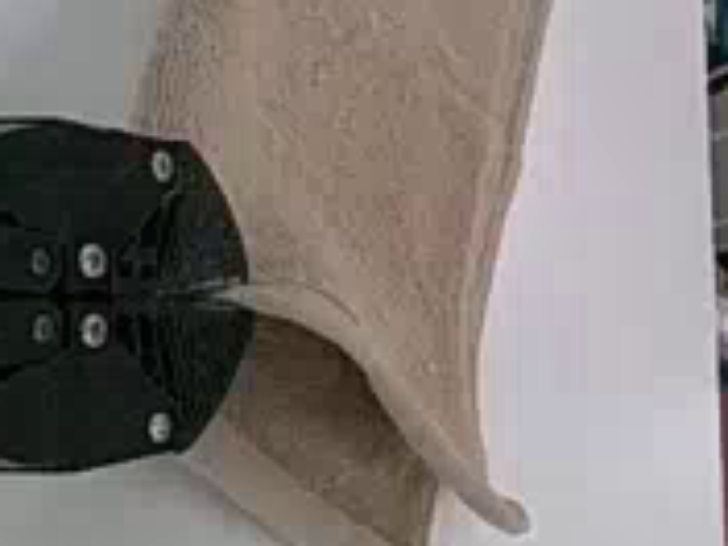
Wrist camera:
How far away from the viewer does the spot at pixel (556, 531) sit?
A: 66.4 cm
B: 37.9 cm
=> B
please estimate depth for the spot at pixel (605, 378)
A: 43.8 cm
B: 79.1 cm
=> A
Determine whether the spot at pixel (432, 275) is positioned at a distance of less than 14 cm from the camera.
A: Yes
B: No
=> B
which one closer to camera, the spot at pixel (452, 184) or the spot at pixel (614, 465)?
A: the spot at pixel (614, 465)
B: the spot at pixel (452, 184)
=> B
